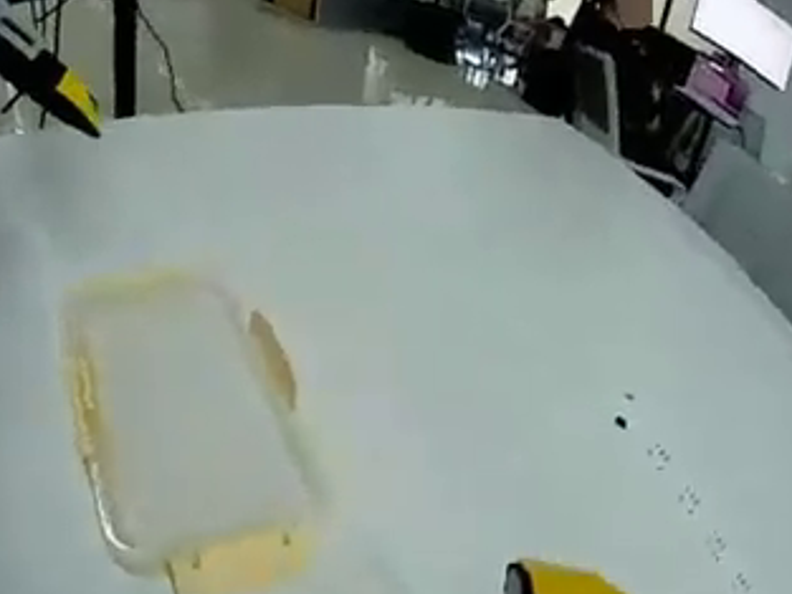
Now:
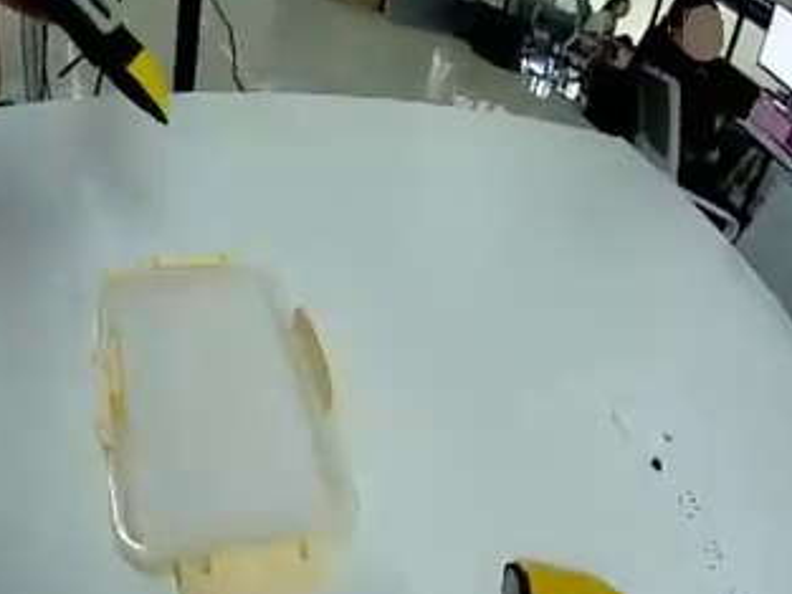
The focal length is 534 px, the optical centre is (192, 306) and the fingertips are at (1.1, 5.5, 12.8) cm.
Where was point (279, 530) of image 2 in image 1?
[261, 522]
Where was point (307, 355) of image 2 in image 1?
[266, 355]
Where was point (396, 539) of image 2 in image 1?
[377, 523]
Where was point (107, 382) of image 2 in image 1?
[81, 398]
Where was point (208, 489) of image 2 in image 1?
[189, 489]
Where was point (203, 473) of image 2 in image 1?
[182, 475]
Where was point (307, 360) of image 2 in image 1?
[267, 360]
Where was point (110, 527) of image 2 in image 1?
[98, 532]
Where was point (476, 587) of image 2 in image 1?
[462, 556]
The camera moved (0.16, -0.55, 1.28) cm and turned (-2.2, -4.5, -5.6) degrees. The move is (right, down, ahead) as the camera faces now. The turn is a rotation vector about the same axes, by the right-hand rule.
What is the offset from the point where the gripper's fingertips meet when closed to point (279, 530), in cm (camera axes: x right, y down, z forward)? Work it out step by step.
Match in image 1: (261, 522)
Lens distortion: too large to triangulate
Depth ≈ 21.8 cm
Right of the camera ≈ 3.8 cm
Down from the camera ≈ 9.9 cm
From the fingertips = (right, down, depth) − fingertips = (3.8, 9.9, 21.8) − (1.1, 5.5, 12.8) = (2.7, 4.4, 9.0) cm
Would closing now pinch that exact spot? no
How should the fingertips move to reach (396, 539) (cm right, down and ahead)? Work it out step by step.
Match in image 1: (377, 523)
Lens distortion: too large to triangulate
Depth ≈ 21.8 cm
Right of the camera ≈ 9.4 cm
Down from the camera ≈ 10.8 cm
From the fingertips = (right, down, depth) − fingertips = (9.4, 10.8, 21.8) − (1.1, 5.5, 12.8) = (8.3, 5.3, 9.0) cm
Would closing now pinch that exact spot? no
